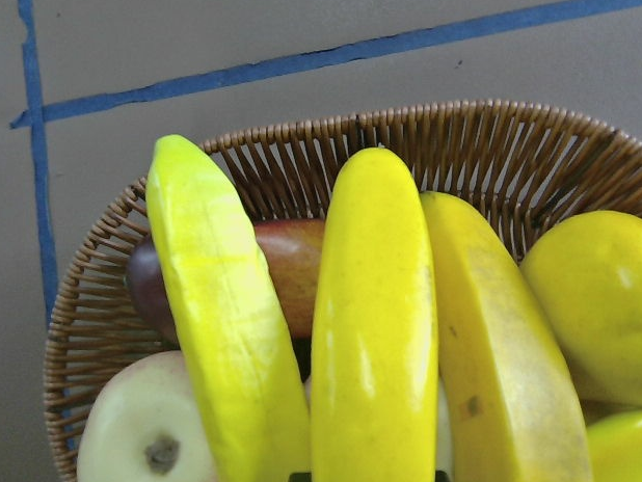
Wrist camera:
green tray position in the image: Green tray not found
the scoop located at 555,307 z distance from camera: Not found
line length the point at 211,50 to the point at 410,77: 11.2 cm
the brown woven wicker basket located at 489,149 depth: 21.9 cm
